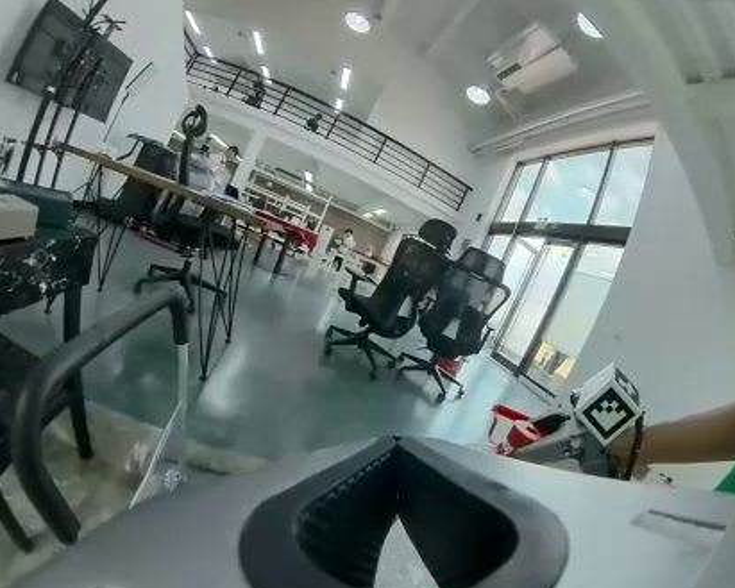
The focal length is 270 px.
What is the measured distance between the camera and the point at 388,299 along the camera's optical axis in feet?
6.020

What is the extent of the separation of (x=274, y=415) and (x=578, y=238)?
4767 mm

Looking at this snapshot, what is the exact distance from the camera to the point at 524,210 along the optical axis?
16.560 feet

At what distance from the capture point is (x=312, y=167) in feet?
20.364

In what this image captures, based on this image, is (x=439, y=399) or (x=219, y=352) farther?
(x=439, y=399)

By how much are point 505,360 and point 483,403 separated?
2460mm

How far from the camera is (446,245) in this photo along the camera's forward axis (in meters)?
1.777

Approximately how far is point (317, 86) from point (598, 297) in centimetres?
748.3

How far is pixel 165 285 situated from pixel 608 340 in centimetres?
437.7

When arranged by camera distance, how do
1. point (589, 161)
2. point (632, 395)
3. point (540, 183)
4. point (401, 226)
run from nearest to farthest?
point (632, 395) < point (589, 161) < point (540, 183) < point (401, 226)

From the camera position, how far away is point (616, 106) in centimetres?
273.3

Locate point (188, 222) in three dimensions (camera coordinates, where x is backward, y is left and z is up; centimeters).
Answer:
(-153.1, 111.6, 45.0)

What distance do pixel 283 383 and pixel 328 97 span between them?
282.67 inches

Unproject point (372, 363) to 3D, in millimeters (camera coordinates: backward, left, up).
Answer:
(-1913, -34, -503)

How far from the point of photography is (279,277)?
3.637 m

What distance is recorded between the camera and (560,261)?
3880 mm

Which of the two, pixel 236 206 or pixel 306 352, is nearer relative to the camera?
pixel 236 206

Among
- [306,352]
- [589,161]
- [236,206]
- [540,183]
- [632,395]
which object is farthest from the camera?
[540,183]

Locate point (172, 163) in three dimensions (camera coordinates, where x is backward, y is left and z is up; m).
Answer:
(-2.579, 2.195, 1.465)

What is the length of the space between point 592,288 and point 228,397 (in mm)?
4401

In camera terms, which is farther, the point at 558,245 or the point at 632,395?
the point at 558,245

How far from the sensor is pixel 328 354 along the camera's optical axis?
1.924m

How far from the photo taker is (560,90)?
385.3 centimetres
